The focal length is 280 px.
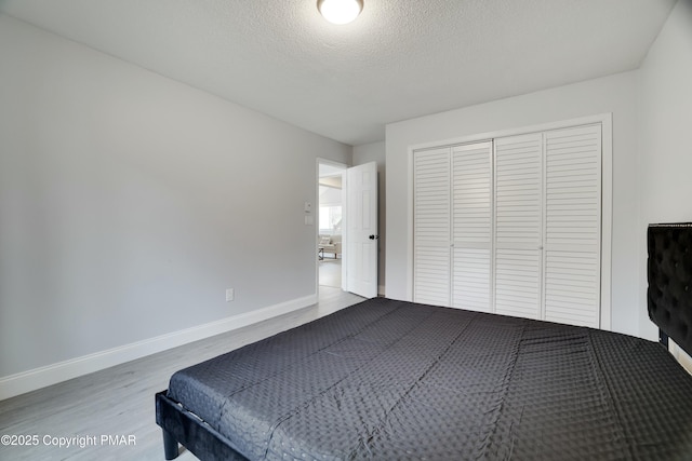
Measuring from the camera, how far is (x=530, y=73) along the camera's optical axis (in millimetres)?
2484

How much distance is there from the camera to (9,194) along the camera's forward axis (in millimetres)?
1844

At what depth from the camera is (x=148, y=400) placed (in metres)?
1.85

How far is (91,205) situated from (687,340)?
12.0ft

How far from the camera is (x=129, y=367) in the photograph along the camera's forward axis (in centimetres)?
225

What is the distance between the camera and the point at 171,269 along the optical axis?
2615 millimetres

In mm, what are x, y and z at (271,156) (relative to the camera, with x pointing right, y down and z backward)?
(-921, -928, -3535)

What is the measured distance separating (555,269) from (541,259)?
143 mm

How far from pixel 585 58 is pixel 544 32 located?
2.00 feet

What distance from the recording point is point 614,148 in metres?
2.49

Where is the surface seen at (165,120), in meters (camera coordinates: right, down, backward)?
(-1.63, -1.00, -2.58)

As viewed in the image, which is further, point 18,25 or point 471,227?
point 471,227

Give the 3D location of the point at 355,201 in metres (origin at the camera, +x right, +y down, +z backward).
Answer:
(0.15, -0.47, -4.58)

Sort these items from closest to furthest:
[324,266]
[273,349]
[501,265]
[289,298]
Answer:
[273,349], [501,265], [289,298], [324,266]

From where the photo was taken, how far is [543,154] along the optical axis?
279cm

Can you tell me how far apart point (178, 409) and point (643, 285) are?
11.0ft

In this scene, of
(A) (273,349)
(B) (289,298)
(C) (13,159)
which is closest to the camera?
(A) (273,349)

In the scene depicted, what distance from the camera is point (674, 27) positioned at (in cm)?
177

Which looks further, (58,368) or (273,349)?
(58,368)

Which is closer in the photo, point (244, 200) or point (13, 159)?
point (13, 159)

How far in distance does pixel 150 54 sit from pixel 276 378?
257cm

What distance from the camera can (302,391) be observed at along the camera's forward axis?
1.07 m

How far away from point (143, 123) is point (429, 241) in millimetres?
3114
